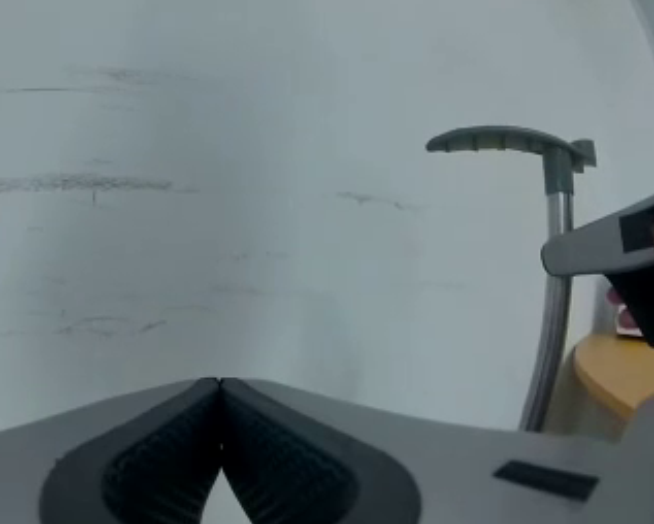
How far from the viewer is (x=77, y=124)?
7.57 inches

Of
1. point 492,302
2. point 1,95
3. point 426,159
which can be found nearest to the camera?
point 1,95

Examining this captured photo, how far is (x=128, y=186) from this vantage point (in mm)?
223

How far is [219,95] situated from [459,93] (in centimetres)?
37.5

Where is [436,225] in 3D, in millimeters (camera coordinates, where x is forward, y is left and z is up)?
(419, -144, 45)

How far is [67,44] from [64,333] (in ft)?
0.894

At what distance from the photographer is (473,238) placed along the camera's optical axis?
464mm

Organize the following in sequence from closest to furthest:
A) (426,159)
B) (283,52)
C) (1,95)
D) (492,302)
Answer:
(1,95)
(283,52)
(426,159)
(492,302)

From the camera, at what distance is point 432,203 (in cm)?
41.4

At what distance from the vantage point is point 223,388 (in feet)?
0.320

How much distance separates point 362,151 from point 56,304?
13.71 inches

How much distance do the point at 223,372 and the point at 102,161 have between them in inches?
8.89

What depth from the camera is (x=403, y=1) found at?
1.298 feet

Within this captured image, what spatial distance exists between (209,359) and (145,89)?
0.263 m

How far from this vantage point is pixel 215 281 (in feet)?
0.887

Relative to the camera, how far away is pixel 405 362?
400 mm

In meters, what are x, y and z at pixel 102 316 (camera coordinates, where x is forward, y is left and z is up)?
(0.216, 0.185, -0.052)

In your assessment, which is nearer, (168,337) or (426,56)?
(168,337)

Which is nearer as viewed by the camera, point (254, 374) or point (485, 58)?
point (254, 374)

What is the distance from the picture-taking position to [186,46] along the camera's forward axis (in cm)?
23.9

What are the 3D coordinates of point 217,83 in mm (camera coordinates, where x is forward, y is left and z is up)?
(259, 98, 175)

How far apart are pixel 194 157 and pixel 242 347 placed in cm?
18.6

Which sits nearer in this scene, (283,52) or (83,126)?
(83,126)
